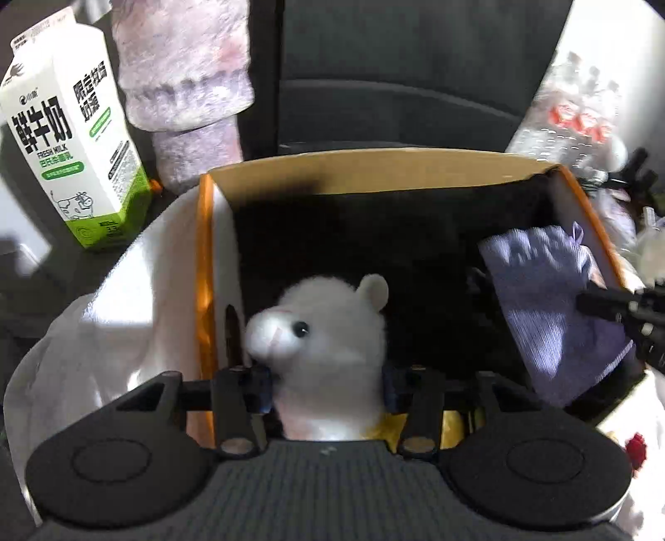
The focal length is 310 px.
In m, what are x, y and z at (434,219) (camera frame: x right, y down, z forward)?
(0.084, -0.047, 0.236)

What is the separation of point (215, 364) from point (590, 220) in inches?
12.88

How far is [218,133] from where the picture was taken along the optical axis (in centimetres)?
24.9

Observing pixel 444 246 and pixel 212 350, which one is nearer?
pixel 212 350

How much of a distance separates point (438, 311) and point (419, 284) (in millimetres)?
24

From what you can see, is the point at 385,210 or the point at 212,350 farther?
the point at 385,210

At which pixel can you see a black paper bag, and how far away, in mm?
(395, 83), 228 mm

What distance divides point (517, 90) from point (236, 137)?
0.930 ft

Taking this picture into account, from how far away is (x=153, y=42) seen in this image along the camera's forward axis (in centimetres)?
14.9

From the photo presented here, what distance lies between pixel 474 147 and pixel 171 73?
11.55 inches

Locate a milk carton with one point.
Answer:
(71, 137)

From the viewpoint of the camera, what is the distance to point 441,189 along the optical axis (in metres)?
0.24

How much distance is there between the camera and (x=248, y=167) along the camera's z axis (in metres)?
0.19

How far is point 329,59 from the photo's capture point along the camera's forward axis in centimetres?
20.2

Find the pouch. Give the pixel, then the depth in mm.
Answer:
(545, 291), 209 mm

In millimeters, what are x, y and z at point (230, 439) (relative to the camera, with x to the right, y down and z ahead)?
(-23, 37, 61)

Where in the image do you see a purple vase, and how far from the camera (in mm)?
[187,83], 188 mm

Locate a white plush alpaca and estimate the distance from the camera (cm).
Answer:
(328, 346), 11.6 cm

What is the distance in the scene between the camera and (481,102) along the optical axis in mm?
240

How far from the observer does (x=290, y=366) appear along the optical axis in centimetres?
11.3

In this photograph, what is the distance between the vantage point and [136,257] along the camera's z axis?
169 millimetres

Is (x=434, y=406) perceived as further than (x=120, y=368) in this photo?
No

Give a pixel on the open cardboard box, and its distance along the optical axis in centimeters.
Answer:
[374, 167], 21.1 centimeters
